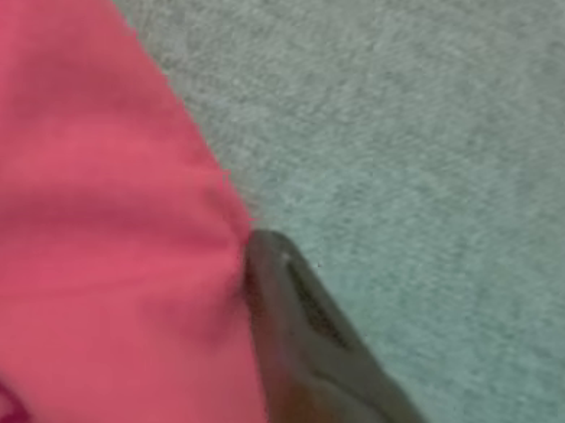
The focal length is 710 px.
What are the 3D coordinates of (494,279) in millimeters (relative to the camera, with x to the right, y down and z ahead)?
(31, 10, 121)

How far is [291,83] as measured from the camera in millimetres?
119

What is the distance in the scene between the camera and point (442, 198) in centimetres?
12.2

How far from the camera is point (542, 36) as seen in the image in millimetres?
133

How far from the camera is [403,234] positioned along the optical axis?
118 millimetres

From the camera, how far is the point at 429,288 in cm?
11.8

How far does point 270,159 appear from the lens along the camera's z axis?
115 millimetres

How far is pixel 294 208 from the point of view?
11.4 cm

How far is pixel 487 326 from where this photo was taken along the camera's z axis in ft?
0.391

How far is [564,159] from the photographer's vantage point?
12.9cm
